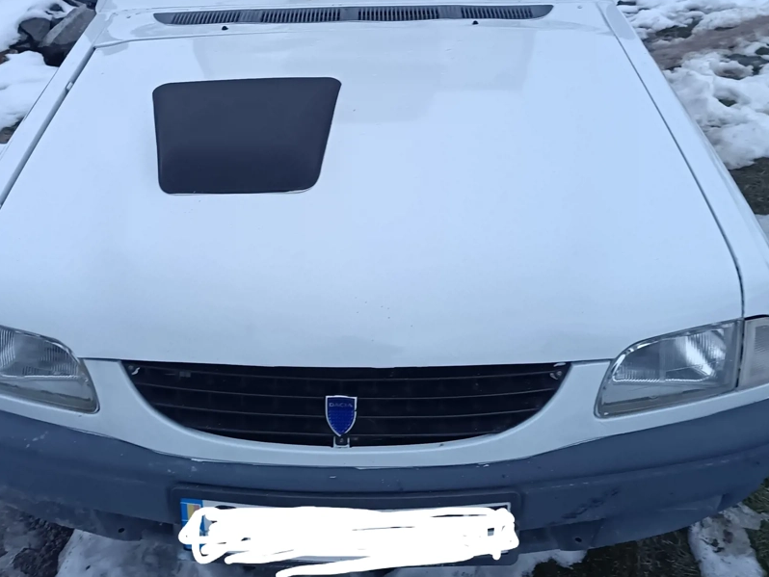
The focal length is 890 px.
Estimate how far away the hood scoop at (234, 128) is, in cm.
180.6
